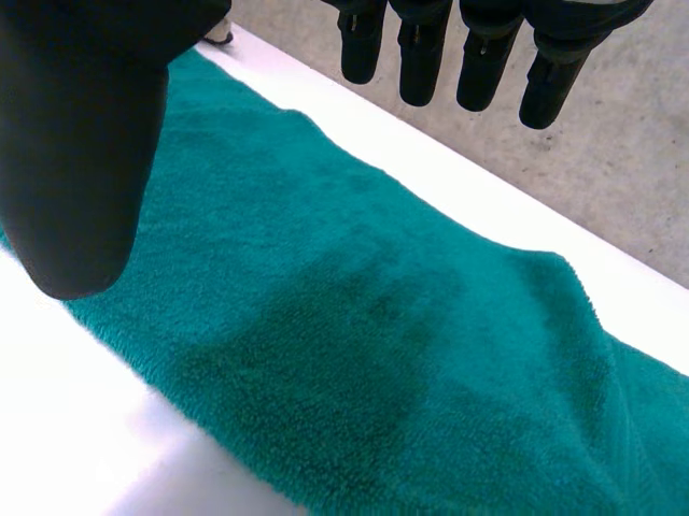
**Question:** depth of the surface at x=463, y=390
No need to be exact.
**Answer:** 217 millimetres

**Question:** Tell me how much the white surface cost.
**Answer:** I can't tell its price from a photo.

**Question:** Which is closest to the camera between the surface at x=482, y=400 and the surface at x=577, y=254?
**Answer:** the surface at x=482, y=400

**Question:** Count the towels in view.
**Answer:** One towel

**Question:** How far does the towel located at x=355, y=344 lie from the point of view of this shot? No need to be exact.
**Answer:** 223 millimetres

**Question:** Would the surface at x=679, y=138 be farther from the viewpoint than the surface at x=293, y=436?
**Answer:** yes

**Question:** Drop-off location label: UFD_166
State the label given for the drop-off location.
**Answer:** UFD_166

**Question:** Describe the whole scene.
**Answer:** A teal-green, fuzzy towel lies spread with some wrinkles across a white surface. Black gripper fingers reach in from the top and left, and a mottled grey-brown floor shows beyond the surface's edge.

